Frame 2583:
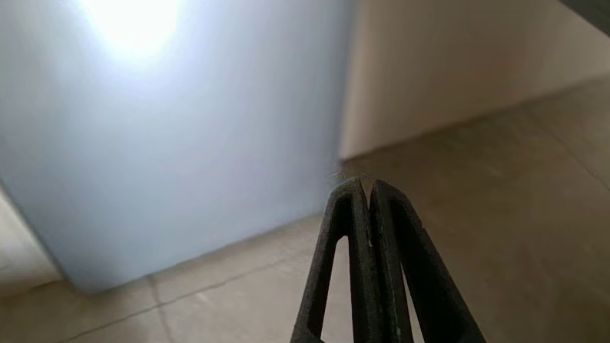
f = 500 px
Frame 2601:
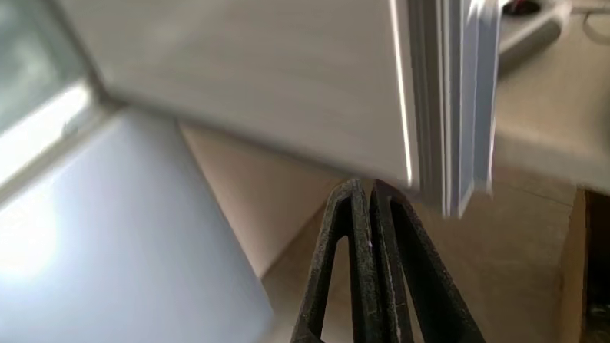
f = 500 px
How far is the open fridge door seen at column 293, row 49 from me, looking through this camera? 45.9 cm
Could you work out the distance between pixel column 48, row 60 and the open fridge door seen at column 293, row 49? 46.8 cm
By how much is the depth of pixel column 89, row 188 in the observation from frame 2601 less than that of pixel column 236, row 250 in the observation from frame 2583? 38.8 cm
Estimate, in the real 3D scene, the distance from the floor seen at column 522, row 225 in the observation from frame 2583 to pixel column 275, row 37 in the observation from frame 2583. 84.3 cm
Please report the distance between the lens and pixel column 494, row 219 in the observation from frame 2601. 148.3 cm
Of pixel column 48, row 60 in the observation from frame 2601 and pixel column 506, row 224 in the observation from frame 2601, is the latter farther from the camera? yep
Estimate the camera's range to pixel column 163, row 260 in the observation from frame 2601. 97.6 cm
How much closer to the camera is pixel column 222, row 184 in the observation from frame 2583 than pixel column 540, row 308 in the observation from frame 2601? 23.1 cm
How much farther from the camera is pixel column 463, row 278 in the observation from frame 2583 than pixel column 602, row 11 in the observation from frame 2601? 56.3 cm
